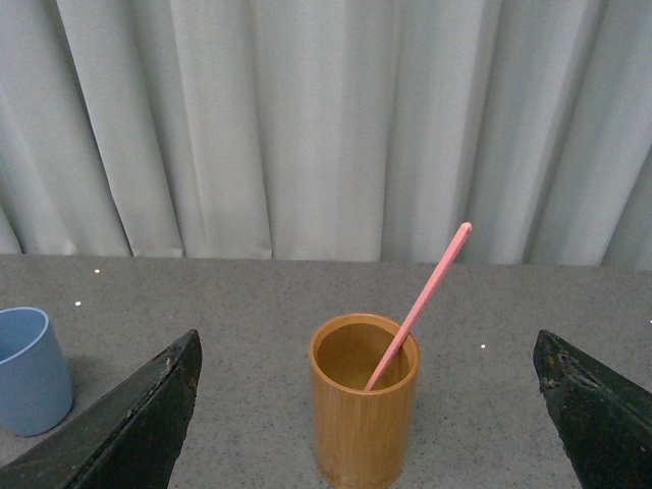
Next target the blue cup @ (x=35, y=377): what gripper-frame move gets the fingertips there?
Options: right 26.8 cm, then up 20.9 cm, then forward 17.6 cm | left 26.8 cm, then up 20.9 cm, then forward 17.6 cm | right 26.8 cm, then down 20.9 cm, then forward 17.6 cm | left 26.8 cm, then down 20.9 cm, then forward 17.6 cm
left 26.8 cm, then down 20.9 cm, then forward 17.6 cm
